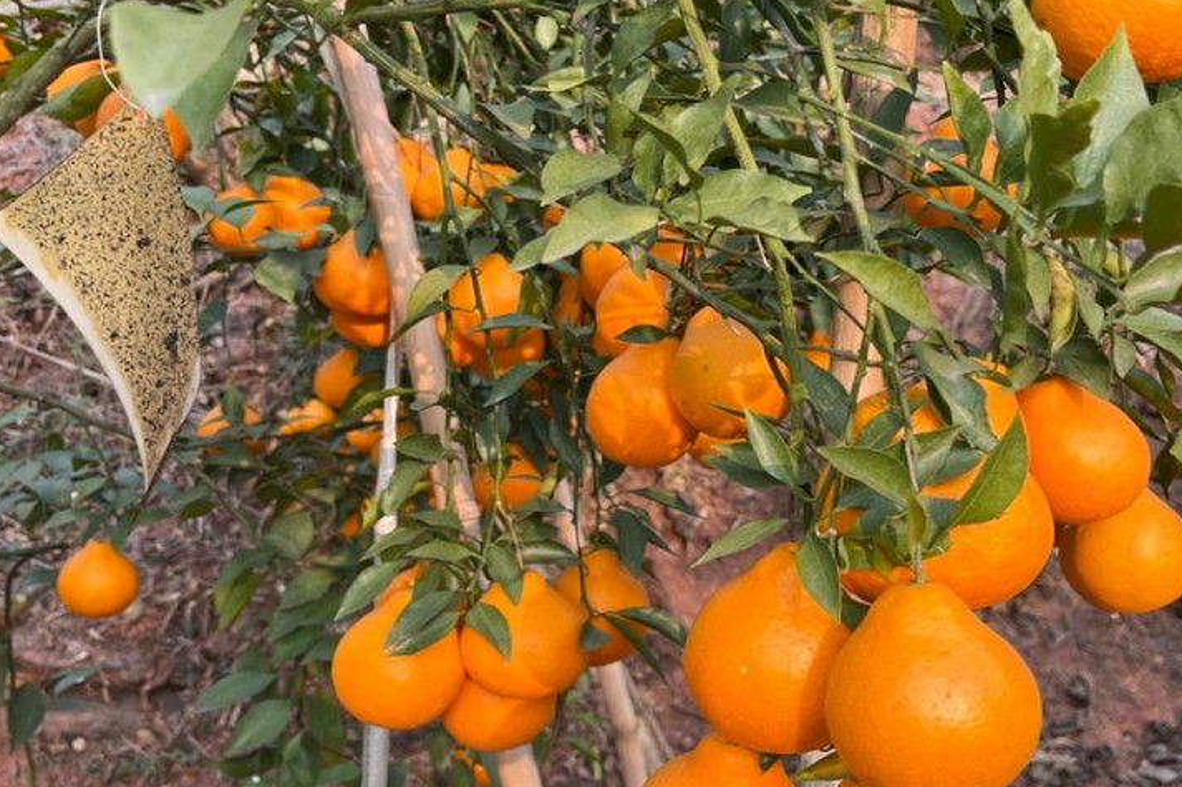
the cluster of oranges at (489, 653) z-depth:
1088 millimetres.
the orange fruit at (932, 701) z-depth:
718 millimetres.
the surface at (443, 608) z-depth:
1074 millimetres.
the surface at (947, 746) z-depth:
720 millimetres.
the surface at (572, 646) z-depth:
1105 millimetres.
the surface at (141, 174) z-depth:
801 millimetres.
